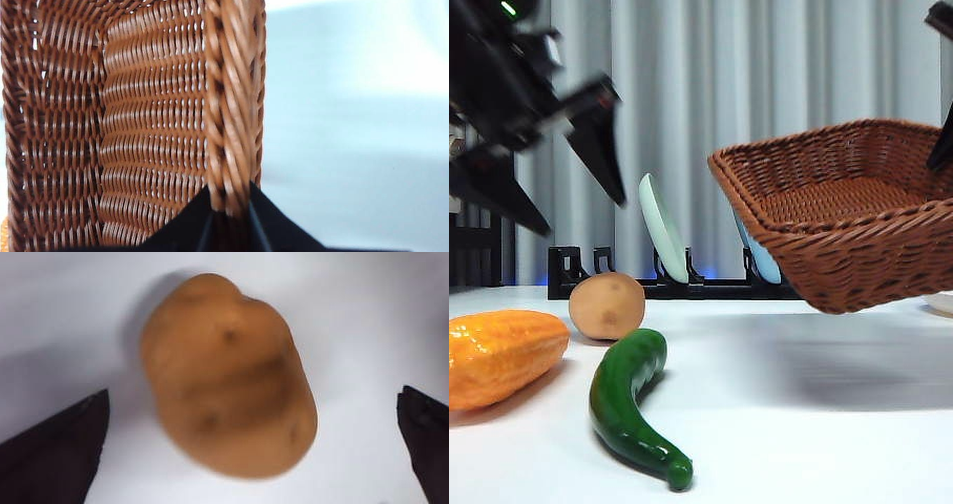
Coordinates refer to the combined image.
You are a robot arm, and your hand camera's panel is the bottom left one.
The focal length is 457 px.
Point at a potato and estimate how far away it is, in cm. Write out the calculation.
Location: (229, 376)
Edges: (191, 276), (259, 479)
Span in pixels = sqrt((259 - 191)^2 + (479 - 276)^2) = 214 px
Actual span ≈ 9.4 cm
Distance = focal length * actual span / span in pixels = 457 * 9.4 / 214 = 20.1 cm
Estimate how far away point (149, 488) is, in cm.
22.9
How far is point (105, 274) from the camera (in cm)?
24.9
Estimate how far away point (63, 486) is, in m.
0.096
